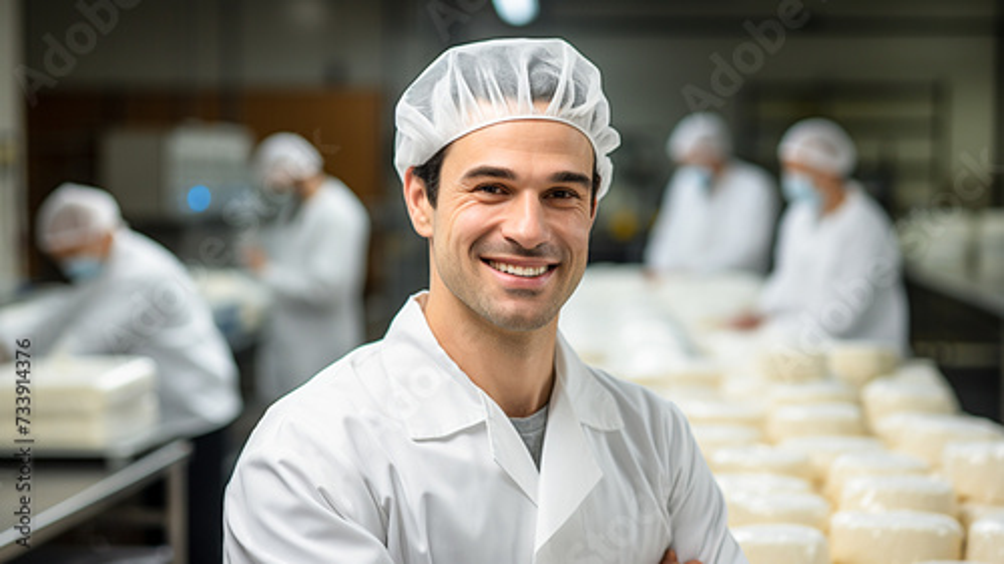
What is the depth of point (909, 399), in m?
2.32
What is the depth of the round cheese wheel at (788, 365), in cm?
255.5
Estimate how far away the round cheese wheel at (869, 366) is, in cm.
278.3
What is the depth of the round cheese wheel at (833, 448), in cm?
197.9
